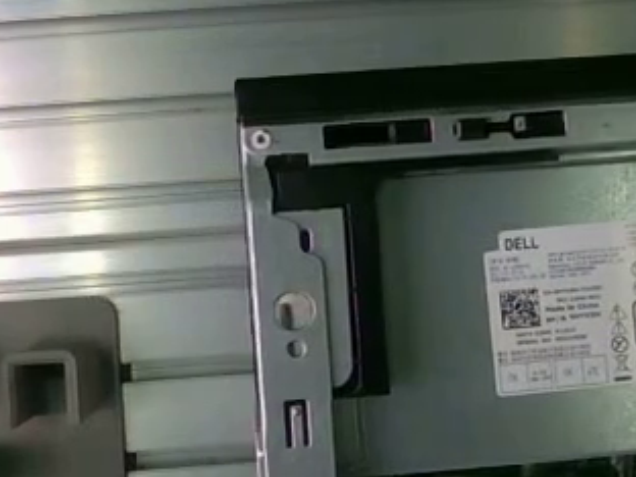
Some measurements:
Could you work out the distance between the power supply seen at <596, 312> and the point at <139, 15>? 9.8 in.
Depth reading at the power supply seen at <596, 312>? 8.4 in.
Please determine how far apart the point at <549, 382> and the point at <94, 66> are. 9.8 in.
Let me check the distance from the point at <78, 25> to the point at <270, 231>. 8.6 in.
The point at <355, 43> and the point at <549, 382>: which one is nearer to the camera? The point at <549, 382>.
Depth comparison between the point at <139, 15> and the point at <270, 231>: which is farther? The point at <139, 15>.
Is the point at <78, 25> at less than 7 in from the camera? No.
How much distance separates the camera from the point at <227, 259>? 14.3 in.
